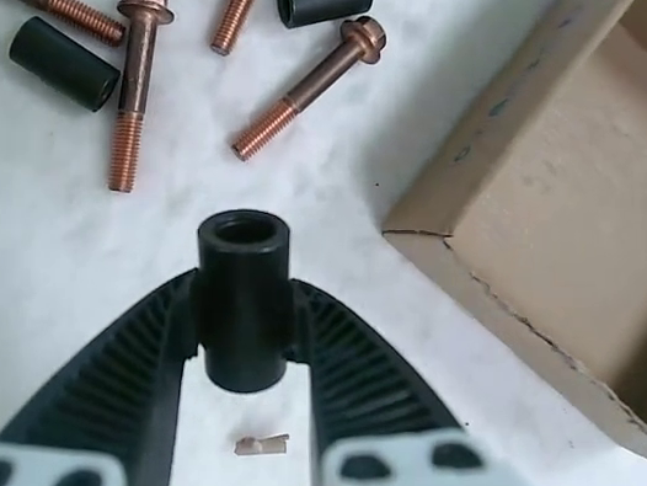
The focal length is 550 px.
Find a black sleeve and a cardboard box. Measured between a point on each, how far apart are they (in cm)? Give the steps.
Black sleeve: at (242, 284), depth ≈ 11.8 cm
Cardboard box: at (552, 160), depth ≈ 24.4 cm
Offset in the image plane ≈ 13.5 cm
Depth offset = 24.4 - 11.8 = 12.6 cm
Distance = sqrt(offset in the image plane^2 + depth offset^2) = sqrt(13.5^2 + 12.6^2) = 18.5 cm
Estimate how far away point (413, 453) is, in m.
0.077
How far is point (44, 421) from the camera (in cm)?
8.6
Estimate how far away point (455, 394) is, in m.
0.237
